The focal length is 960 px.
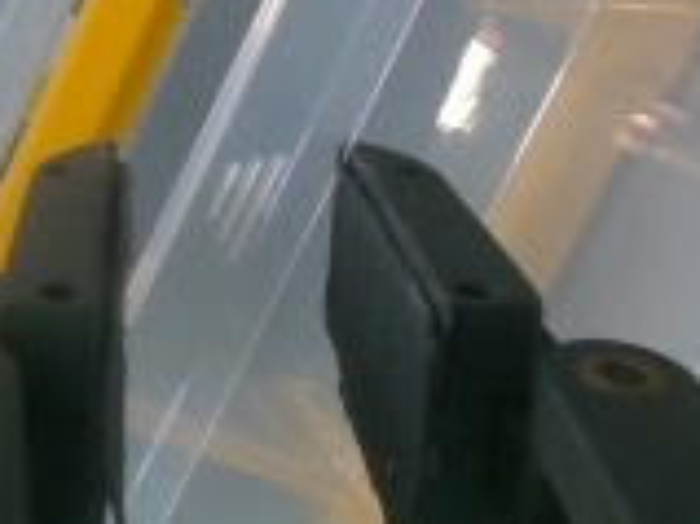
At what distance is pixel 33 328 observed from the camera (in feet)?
0.236

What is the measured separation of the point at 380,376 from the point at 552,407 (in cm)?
2.2

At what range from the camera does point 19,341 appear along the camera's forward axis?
0.072 meters

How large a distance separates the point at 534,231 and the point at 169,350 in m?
0.115

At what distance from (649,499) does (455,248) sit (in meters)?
0.029

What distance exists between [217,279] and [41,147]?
86mm

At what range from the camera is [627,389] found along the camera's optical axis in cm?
7.5

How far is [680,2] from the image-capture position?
6.20 inches

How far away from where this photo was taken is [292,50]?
3.56 inches

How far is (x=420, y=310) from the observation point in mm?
80

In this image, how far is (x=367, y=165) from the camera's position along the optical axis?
0.097 meters

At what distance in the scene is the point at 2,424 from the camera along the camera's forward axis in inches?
2.43

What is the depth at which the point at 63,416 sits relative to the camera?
73 mm

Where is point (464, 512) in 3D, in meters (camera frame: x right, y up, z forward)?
(0.008, -0.020, 0.082)

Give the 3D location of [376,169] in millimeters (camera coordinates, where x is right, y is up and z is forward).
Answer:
(2, 9, 97)

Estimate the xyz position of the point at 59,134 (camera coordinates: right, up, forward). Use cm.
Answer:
(-5.3, 2.3, 16.7)
